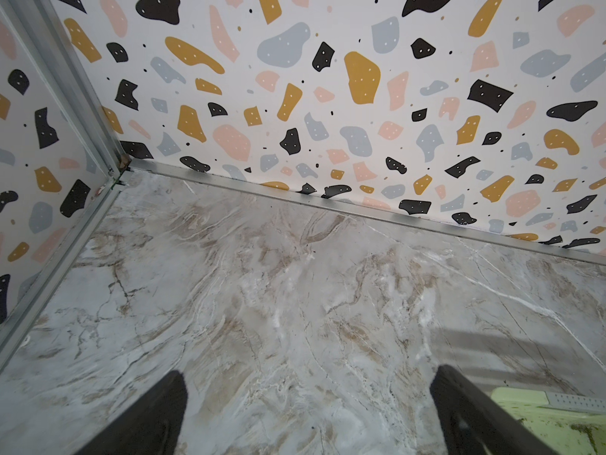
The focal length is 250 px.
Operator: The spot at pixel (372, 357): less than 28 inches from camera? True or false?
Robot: true
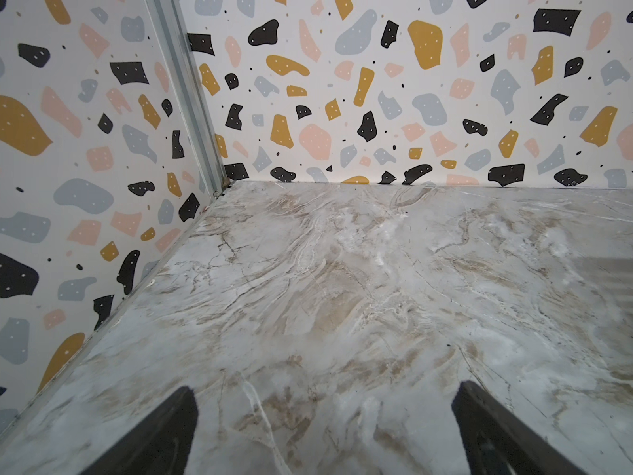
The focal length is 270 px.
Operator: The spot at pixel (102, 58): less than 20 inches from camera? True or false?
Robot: true
